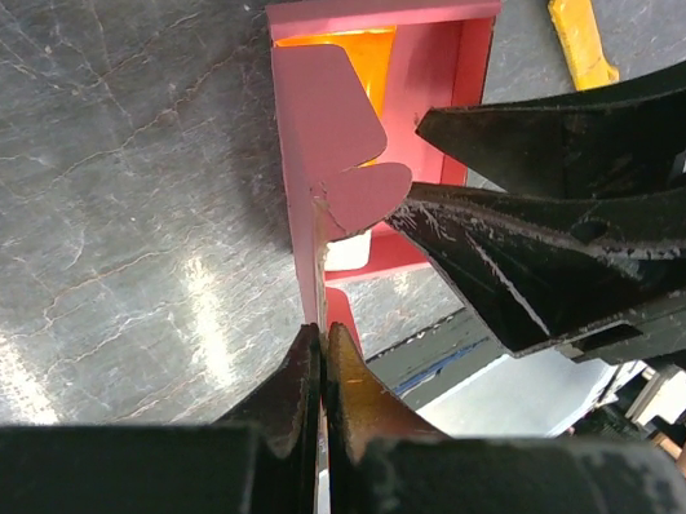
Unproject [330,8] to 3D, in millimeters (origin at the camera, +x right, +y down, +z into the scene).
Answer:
(-5, -86, 177)

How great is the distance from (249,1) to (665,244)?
155mm

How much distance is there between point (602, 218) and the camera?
13.7cm

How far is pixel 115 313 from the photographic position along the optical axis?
0.729 ft

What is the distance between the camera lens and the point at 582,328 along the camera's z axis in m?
0.154

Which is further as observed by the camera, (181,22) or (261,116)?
(261,116)

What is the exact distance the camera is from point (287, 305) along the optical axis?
0.954ft

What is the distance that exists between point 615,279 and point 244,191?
15.2cm

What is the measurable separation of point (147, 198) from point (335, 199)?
4.14 inches

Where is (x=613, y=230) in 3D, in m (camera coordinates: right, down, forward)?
(0.070, -0.007, 0.132)

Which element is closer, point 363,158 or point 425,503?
point 425,503

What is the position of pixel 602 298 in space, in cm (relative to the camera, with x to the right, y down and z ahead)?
(7.7, 1.3, 15.1)

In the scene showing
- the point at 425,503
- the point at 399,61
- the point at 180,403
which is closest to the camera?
the point at 425,503

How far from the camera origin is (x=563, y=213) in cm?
14.5

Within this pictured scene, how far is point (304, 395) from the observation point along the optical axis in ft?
0.294

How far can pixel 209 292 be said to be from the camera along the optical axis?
249 millimetres

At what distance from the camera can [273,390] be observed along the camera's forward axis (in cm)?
9.2

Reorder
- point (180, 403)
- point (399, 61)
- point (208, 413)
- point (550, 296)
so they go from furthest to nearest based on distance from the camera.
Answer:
point (208, 413) → point (180, 403) → point (399, 61) → point (550, 296)

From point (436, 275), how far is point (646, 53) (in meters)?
0.224

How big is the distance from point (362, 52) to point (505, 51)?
125 millimetres

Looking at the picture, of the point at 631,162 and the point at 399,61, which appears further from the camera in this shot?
the point at 399,61

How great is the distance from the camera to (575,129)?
0.589 ft

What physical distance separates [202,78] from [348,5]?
5.9 centimetres
